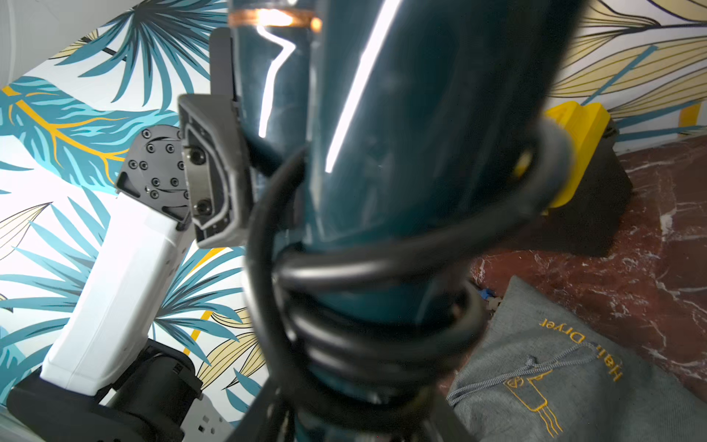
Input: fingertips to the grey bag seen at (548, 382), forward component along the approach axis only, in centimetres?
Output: It's 11 cm.
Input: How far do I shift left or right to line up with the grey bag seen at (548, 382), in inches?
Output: Approximately 9 in to the right.
